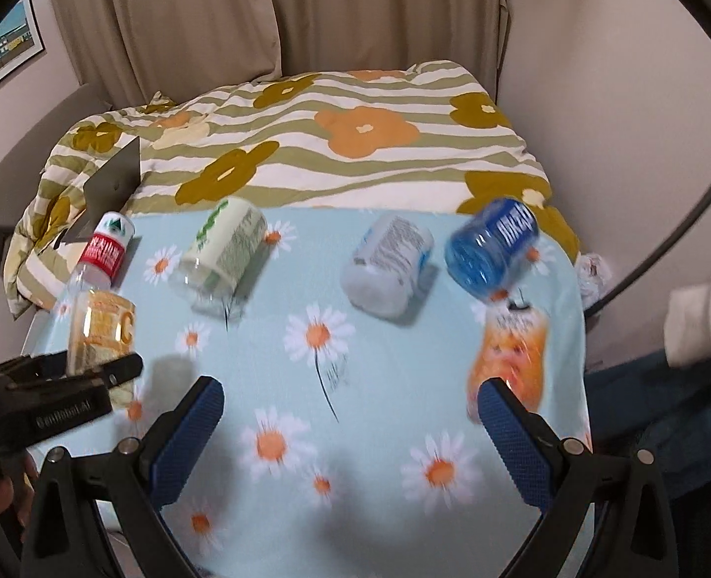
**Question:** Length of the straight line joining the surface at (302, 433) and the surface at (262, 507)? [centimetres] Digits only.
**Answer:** 7.4

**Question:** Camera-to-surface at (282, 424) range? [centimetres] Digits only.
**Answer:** 22.4

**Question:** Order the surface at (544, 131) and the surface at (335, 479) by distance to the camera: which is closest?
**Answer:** surface at (335, 479)

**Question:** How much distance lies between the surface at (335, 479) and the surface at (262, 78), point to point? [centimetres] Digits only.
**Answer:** 148.1

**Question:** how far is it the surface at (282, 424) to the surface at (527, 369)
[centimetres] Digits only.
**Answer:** 19.0

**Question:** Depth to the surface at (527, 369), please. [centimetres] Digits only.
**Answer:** 17.8

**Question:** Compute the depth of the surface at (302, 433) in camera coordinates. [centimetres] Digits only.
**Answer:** 22.0

